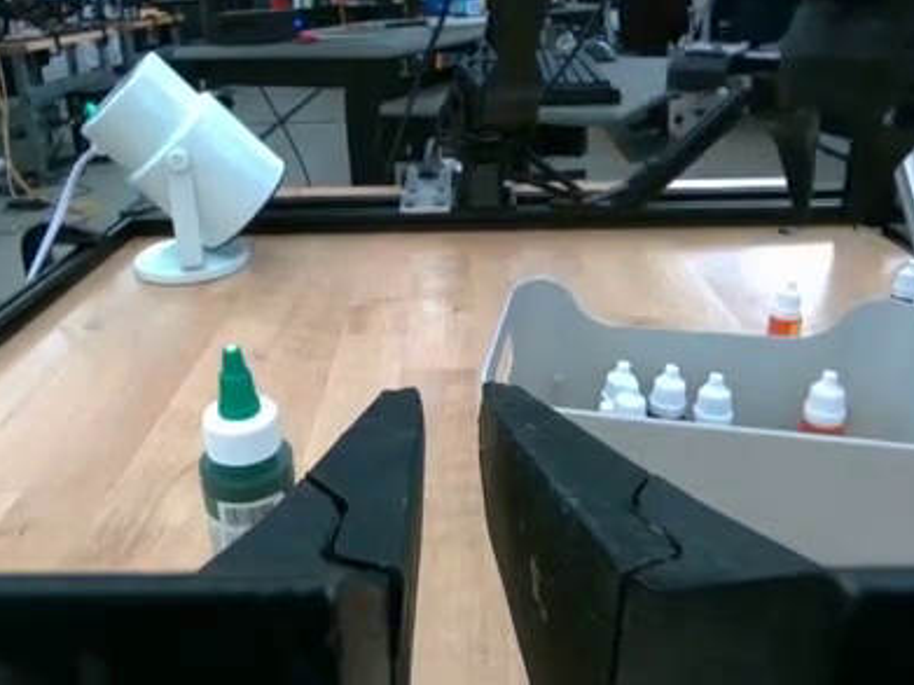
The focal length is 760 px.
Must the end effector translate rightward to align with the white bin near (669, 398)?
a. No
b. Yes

b. Yes

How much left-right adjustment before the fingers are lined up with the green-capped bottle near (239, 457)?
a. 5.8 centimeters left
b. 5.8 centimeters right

a. 5.8 centimeters left

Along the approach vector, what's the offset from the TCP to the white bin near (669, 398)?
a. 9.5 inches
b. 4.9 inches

a. 9.5 inches

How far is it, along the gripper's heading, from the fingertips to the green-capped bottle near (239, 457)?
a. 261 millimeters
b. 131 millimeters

b. 131 millimeters

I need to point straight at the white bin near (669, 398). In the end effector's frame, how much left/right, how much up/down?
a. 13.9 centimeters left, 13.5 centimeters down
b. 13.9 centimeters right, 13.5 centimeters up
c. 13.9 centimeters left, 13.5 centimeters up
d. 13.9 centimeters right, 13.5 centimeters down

d. 13.9 centimeters right, 13.5 centimeters down

